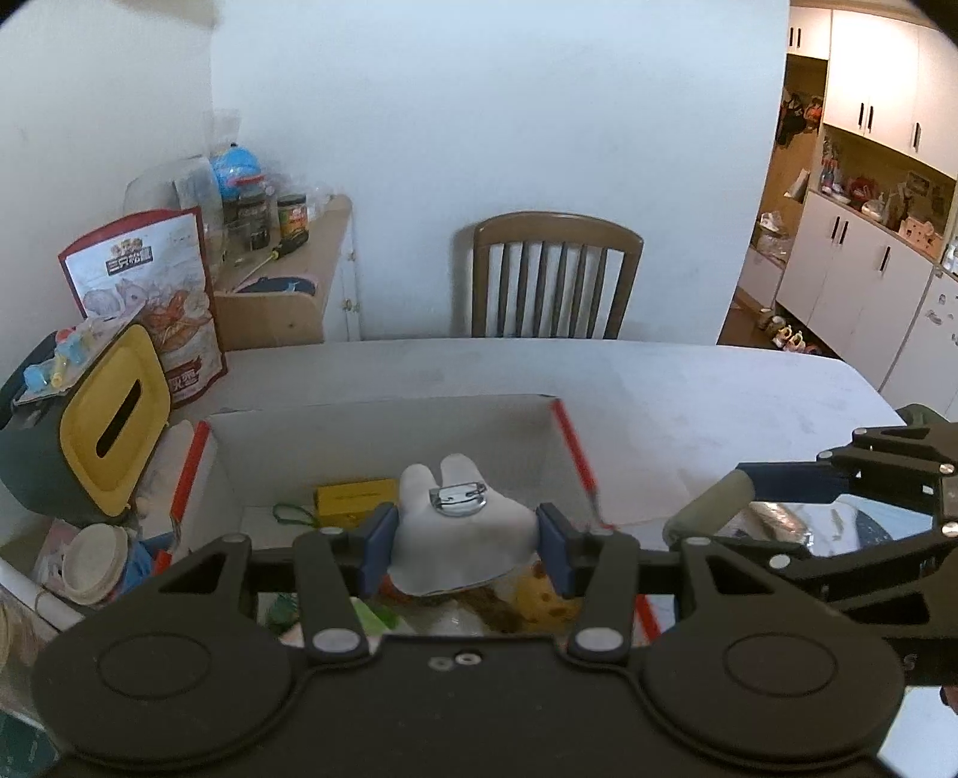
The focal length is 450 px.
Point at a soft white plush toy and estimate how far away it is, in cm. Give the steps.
Position in the image: (464, 526)
Opposite edges: (400, 520), (537, 538)
Size in the image = sqrt((537 - 400)^2 + (538 - 520)^2) = 138 px
True size ≈ 4.4 cm
Distance from the camera = focal length * true size / size in the image = 450 * 4.4 / 138 = 14.3 cm
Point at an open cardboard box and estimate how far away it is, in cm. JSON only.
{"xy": [382, 431], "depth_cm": 33.3}
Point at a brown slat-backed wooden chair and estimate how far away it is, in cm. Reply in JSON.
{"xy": [554, 275], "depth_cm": 114.8}
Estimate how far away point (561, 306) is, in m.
1.197
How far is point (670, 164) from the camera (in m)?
1.041
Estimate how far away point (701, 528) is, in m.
0.150
